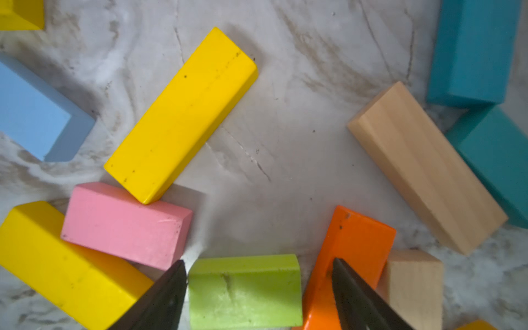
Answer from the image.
<question>Determine whether the pink block seen at (x=136, y=231) is within 4.7 cm of the end-effector fingertips. Yes or no?</question>
<answer>no</answer>
<question>The orange block seen at (x=358, y=239) is on the left or the right of the end effector?</question>
<answer>right</answer>
<question>Does the hand have to go higher or lower in its camera image to point at the blue block seen at (x=43, y=120)?</question>
<answer>up</answer>
<question>How far do the arm's fingertips sit from the green block seen at (x=244, y=291)? Answer in cm.</question>
<answer>about 1.6 cm</answer>
<question>Is the blue block seen at (x=43, y=120) on the gripper's right or left side?</question>
<answer>left</answer>
